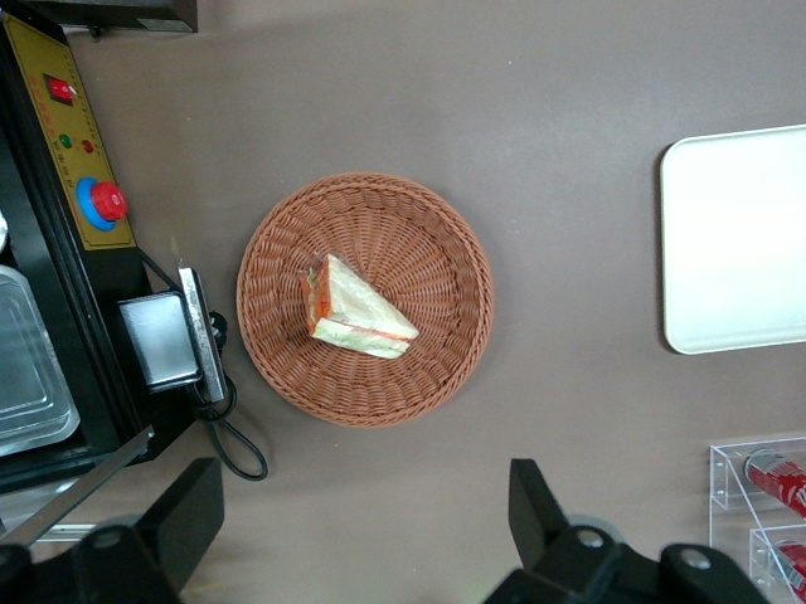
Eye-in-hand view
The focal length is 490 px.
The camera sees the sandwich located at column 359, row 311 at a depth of 50.8 cm.
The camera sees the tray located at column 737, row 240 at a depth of 59.7 cm.
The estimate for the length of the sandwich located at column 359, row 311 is 13.8 cm.
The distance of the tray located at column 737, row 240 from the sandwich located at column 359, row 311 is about 47.2 cm.
